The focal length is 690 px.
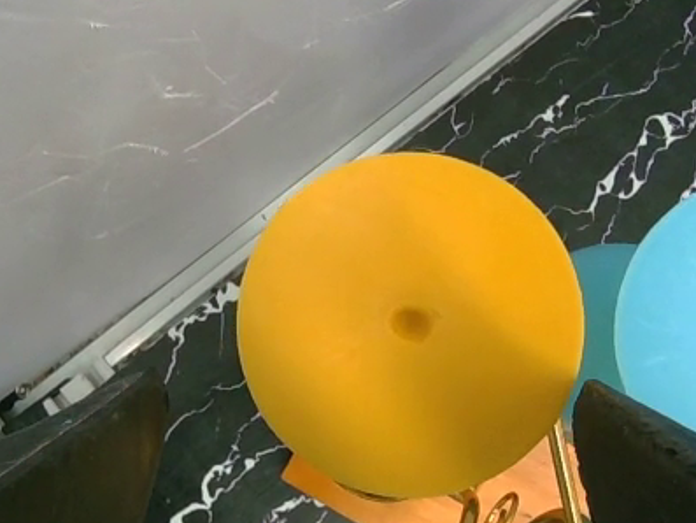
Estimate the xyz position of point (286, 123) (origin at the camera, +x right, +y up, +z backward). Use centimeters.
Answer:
(-3.6, 8.2, -41.7)

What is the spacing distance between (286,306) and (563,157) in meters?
0.407

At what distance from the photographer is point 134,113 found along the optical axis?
0.962 ft

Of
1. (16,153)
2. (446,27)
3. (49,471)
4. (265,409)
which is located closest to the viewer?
(49,471)

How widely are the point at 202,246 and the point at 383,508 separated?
22.0 cm

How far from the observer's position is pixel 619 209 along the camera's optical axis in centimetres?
50.1

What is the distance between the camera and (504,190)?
152 mm

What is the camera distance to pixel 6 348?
0.431 metres

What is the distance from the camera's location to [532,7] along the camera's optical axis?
1.705 ft

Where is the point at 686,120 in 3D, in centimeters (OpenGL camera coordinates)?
(25.4, 10.6, -51.0)

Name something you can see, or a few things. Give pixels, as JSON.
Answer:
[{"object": "yellow-orange wine glass", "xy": [411, 323]}]

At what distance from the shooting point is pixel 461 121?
0.512 metres

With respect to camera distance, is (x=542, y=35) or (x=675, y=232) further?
(x=542, y=35)

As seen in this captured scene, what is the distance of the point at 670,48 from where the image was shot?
0.518m

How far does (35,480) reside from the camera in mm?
93

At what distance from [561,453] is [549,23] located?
1.430 feet

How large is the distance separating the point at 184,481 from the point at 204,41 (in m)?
0.318

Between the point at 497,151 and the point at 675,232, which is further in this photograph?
the point at 497,151
